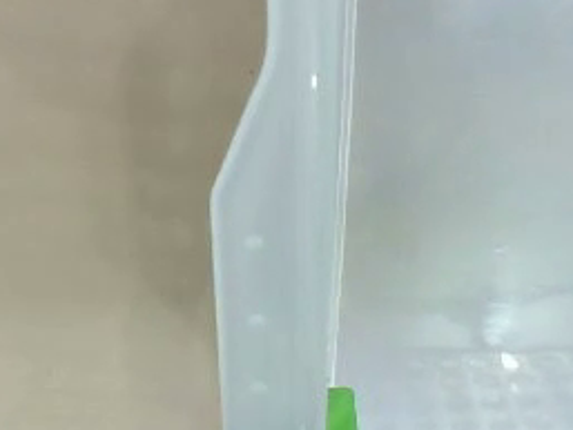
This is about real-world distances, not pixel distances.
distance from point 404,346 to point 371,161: 2.1 inches.
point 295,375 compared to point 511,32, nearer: Point 295,375.
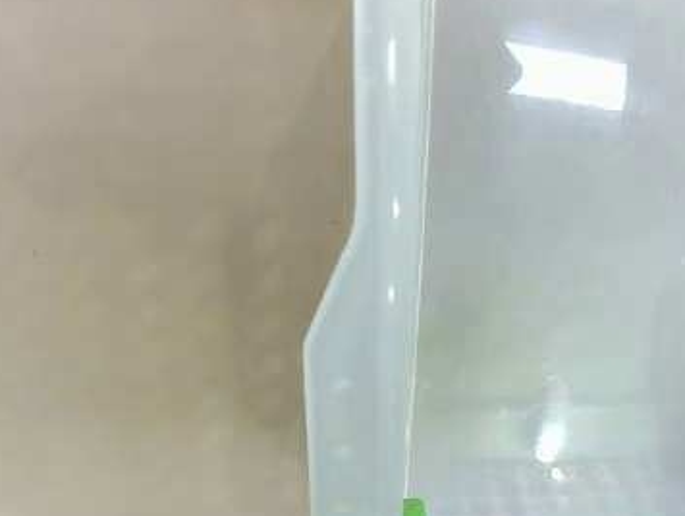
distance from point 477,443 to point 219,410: 2.7 inches.
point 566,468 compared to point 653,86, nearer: Point 653,86.
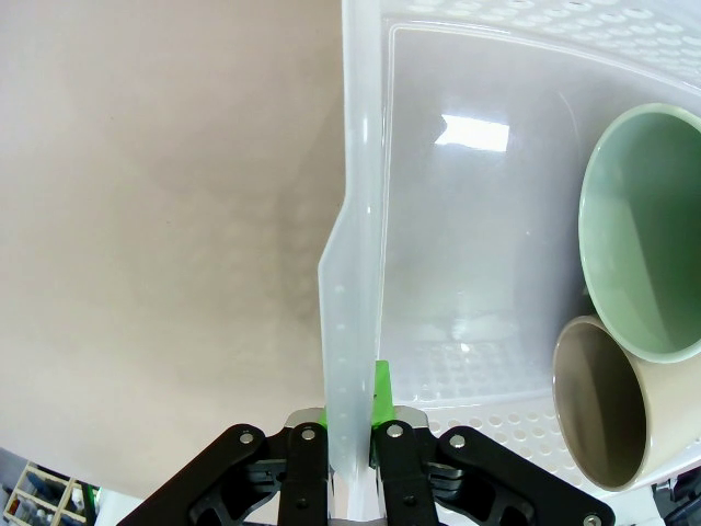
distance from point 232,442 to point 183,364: 5.0 inches.
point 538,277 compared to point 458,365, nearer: Point 538,277.
